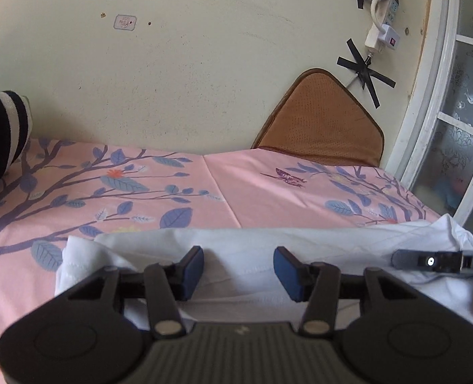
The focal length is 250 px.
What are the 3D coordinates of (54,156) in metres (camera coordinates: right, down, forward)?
(-0.280, -0.055, 0.310)

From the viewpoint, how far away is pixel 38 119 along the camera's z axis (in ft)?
1.009

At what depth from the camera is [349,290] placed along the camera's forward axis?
89mm

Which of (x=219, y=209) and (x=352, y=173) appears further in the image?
(x=352, y=173)

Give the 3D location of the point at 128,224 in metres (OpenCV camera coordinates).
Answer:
(-0.104, 0.031, 0.226)

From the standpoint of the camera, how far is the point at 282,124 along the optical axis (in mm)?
473

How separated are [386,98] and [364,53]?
0.159 meters

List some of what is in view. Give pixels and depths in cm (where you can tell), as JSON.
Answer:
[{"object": "white garment", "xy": [242, 249]}, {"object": "pink floral bedsheet", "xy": [155, 185], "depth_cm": 31.0}, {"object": "brown cushion", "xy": [323, 124], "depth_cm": 50.5}]

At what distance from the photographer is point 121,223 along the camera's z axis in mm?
224

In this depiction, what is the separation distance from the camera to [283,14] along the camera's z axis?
369mm

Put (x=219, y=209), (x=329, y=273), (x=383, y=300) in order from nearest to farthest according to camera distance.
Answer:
(x=383, y=300) → (x=329, y=273) → (x=219, y=209)

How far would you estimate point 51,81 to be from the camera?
0.290 metres

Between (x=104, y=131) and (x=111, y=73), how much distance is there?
0.097m

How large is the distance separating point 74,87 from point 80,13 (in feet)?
0.411

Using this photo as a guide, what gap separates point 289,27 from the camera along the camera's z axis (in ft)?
1.269

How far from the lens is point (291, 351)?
0.048 m

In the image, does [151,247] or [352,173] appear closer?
[151,247]

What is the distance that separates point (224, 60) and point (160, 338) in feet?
1.377
